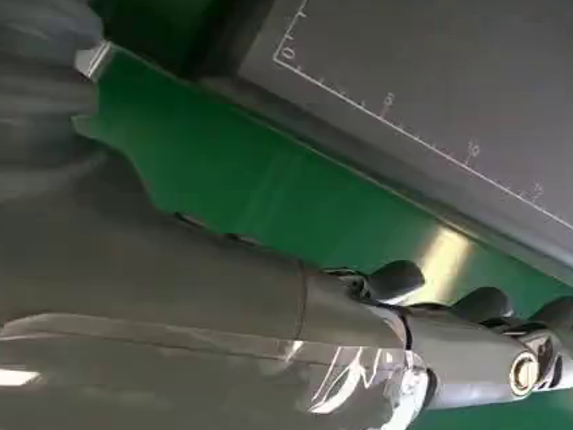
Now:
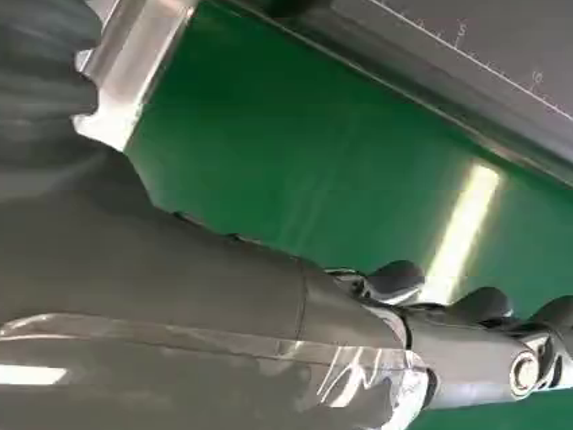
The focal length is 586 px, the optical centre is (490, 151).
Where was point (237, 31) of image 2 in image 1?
[145, 88]
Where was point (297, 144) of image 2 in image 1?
[208, 209]
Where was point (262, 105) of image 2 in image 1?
[169, 167]
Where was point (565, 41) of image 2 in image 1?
[507, 111]
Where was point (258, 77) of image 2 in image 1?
[166, 137]
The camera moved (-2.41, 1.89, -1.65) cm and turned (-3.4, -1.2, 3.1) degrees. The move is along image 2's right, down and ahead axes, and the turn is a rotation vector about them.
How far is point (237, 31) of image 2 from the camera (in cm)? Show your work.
Same point in image 1: (145, 88)
Lens distortion: small
Without the rotation = (145, 88) rotated by (3.4, 1.2, -3.1) degrees = (155, 72)
Disparity in x = 155 − 237 = -82 px
Pixels from centre = 155 − 490 = -335 px
Depth = (focal length × move right − pixels from centre × move ahead) ÷ disparity = (586 × (-2.41) − (-335) × (-1.65)) ÷ (-82) = (-1412.26 − 552.75) ÷ (-82) = -1965.01 ÷ (-82) = 24.0 cm
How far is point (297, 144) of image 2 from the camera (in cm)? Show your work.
Same point in image 1: (208, 209)
Lens distortion: small
Without the rotation = (208, 209) rotated by (3.4, 1.2, -3.1) degrees = (227, 188)
Disparity in x = 227 − 297 = -70 px
Pixels from centre = 227 − 490 = -263 px
Depth = (focal length × move right − pixels from centre × move ahead) ÷ disparity = (586 × (-2.41) − (-263) × (-1.65)) ÷ (-70) = (-1412.26 − 433.95) ÷ (-70) = -1846.21 ÷ (-70) = 26.4 cm
